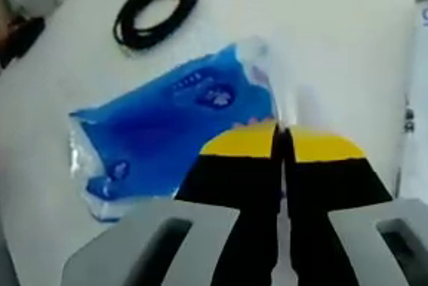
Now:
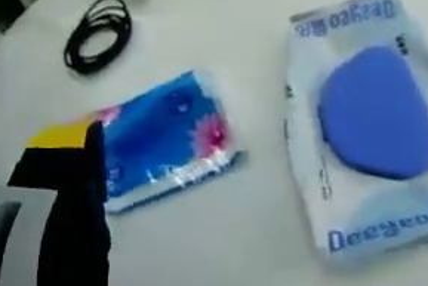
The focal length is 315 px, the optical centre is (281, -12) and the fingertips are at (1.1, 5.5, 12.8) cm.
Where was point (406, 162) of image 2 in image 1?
out of view
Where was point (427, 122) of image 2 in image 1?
out of view
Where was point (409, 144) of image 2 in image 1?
out of view
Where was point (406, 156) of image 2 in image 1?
out of view
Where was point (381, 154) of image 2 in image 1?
out of view
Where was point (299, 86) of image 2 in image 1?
[425, 109]
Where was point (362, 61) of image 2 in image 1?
out of view
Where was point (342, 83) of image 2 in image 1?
out of view
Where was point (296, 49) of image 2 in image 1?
[424, 47]
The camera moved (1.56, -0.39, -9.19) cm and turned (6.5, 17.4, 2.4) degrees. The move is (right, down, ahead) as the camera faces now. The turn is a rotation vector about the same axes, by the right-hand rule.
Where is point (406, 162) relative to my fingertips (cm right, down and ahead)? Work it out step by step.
Match in image 1: out of view, so can't triangulate
Depth by eye ~ 15.8 cm
Right of the camera ~ 7.5 cm
Down from the camera ~ 10.5 cm
From the fingertips = (right, down, depth) - fingertips = (7.5, 10.5, 15.8) - (1.1, 5.5, 12.8) = (6.4, 5.0, 3.0) cm
Between the fingers? no
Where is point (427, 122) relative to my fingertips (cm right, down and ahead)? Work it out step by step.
Match in image 1: out of view, so can't triangulate
Depth by eye ~ 17.6 cm
Right of the camera ~ 9.5 cm
Down from the camera ~ 8.8 cm
From the fingertips = (right, down, depth) - fingertips = (9.5, 8.8, 17.6) - (1.1, 5.5, 12.8) = (8.4, 3.3, 4.8) cm
Between the fingers? no
